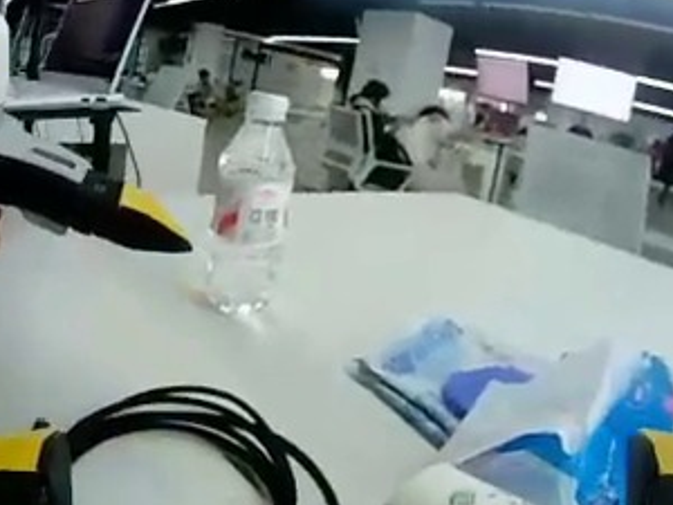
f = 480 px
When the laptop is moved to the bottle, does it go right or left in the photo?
right
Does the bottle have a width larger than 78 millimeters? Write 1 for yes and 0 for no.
0
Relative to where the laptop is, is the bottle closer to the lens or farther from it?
closer
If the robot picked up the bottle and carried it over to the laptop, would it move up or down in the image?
up
